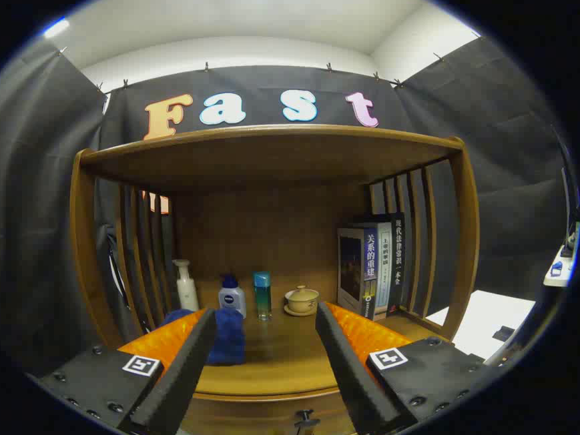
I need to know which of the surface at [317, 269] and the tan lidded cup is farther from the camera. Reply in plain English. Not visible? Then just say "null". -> The surface at [317, 269] is the more distant one.
